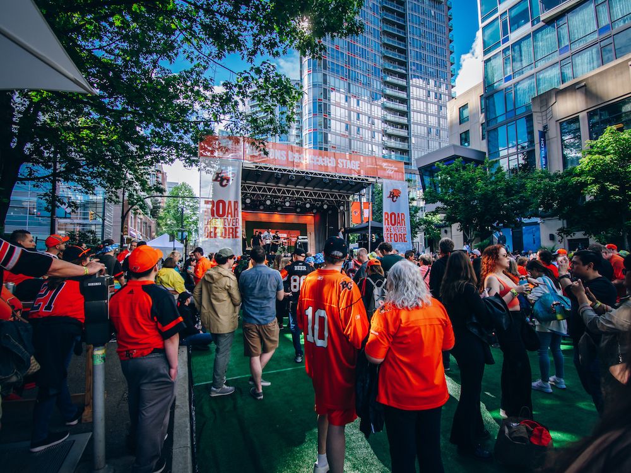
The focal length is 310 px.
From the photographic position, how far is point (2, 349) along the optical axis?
2.18 metres

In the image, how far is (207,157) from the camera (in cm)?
982

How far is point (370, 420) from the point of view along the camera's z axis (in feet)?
7.82

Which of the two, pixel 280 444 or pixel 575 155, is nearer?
pixel 280 444

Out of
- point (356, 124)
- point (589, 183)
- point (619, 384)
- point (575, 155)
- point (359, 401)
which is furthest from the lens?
point (356, 124)

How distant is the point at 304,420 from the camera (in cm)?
386

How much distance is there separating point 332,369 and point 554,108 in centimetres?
2925

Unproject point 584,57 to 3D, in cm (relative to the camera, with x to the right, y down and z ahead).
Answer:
(2011, -1342, 2327)

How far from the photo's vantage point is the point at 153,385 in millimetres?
2668

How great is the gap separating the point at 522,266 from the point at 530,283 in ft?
10.3

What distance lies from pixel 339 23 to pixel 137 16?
4704 millimetres

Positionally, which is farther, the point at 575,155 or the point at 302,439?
the point at 575,155

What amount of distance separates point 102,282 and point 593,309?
4174 millimetres

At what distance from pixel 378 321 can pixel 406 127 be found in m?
68.3

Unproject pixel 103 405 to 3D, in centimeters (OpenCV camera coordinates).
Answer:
(-184, 147, 271)

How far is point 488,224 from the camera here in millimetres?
18547

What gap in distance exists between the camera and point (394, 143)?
6238cm

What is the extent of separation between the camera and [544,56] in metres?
26.0

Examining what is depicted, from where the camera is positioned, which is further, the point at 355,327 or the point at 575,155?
the point at 575,155

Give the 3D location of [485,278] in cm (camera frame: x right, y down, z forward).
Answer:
(213, 53, 391)

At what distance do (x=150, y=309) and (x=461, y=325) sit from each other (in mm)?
2979

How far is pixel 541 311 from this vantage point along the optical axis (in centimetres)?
434

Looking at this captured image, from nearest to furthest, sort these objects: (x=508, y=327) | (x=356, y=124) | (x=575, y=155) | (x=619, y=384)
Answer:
(x=619, y=384)
(x=508, y=327)
(x=575, y=155)
(x=356, y=124)
